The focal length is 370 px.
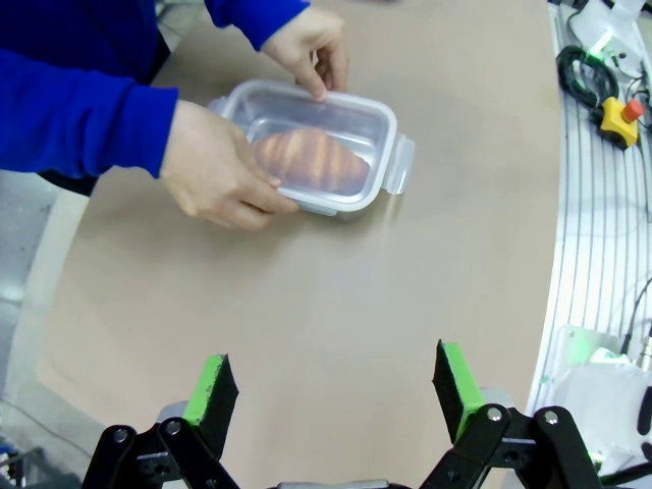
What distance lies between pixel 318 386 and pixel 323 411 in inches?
1.04

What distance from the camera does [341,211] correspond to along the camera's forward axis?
369mm

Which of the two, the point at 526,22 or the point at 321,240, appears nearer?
the point at 321,240

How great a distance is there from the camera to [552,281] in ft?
1.70

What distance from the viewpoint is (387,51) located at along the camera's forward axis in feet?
1.56

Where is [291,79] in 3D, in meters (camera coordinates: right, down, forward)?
(-0.047, -0.231, 0.467)

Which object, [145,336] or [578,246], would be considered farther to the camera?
[578,246]

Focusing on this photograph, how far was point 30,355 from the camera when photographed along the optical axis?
1.32 metres

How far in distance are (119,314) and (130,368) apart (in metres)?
0.07

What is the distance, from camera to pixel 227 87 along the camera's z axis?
0.47m

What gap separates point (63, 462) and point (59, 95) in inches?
69.77

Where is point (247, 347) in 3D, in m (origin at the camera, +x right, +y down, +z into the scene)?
(-0.084, 0.103, 0.376)

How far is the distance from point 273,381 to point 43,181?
1909mm

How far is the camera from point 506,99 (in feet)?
1.47

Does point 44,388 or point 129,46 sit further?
point 44,388

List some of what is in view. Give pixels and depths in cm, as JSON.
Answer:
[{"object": "yellow stop button", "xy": [619, 116], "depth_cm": 52.7}, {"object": "croissant", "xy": [311, 157], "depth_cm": 39.1}]

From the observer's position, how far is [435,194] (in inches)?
16.27

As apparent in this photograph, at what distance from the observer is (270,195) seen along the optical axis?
0.34 m
